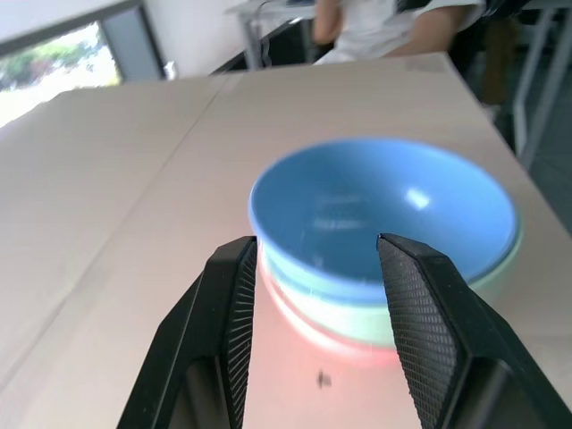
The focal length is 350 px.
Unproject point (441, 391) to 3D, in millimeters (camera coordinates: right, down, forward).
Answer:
(29, 32, 64)

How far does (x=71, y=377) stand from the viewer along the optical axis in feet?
0.75

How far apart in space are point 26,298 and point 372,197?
0.959 feet

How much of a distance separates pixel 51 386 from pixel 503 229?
0.29 m

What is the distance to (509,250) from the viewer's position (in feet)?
0.54

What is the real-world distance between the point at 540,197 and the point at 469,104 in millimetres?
196

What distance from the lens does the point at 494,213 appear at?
188mm

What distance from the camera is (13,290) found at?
0.30m

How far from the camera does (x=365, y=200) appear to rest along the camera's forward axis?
0.25 meters

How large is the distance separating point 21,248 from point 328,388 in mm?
325

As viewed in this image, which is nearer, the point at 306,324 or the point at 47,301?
the point at 306,324

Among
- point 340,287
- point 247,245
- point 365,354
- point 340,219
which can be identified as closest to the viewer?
point 247,245

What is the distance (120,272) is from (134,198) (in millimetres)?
107

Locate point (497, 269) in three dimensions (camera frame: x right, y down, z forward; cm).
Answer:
(9.7, 2.5, 16.1)

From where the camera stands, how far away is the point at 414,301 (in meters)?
0.07

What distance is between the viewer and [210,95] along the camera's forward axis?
586 mm

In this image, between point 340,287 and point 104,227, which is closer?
point 340,287

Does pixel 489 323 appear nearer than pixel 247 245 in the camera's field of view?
Yes

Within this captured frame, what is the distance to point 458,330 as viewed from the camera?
61 mm

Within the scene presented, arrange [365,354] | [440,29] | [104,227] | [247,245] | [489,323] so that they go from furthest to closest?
[440,29] > [104,227] > [365,354] > [247,245] > [489,323]

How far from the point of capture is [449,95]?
461 millimetres

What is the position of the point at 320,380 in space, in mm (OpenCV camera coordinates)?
(20, 95, 203)

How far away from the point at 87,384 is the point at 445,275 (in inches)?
9.47
